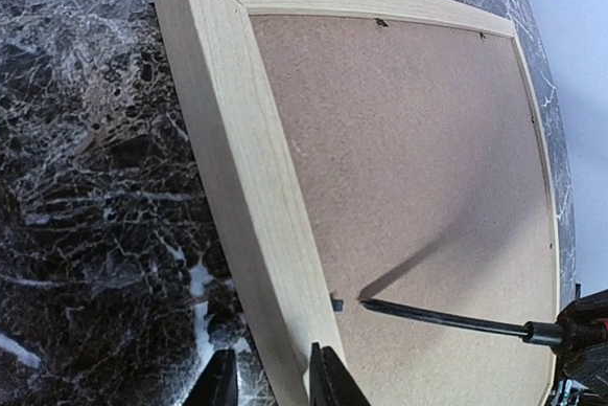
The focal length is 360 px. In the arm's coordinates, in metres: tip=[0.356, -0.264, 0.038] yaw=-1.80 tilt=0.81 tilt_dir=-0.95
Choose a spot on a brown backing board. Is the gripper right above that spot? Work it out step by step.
Brown backing board: pixel (411, 125)
Spot straight below the gripper: (233, 342)
Offset right in the image: about 0.081 m
Offset up in the image: about 0.084 m
Image right, in the arm's axes = (cos(yaw), sin(yaw)) = (cos(-1.80), sin(-1.80)) = (-0.227, -0.974)
Image up, in the arm's axes = (-sin(yaw), cos(yaw)) = (0.974, -0.227)
Move = offset right * image right + offset up * image up = 0.081 * (-0.227, -0.974) + 0.084 * (0.974, -0.227) = (0.063, -0.098) m
New position = tip + move = (0.356, -0.264) + (0.063, -0.098) = (0.419, -0.362) m
Distance to move = sqrt(0.063^2 + (-0.098)^2) = 0.117 m
Lined up (within 0.02 m)? 0.117 >= 0.02, so no
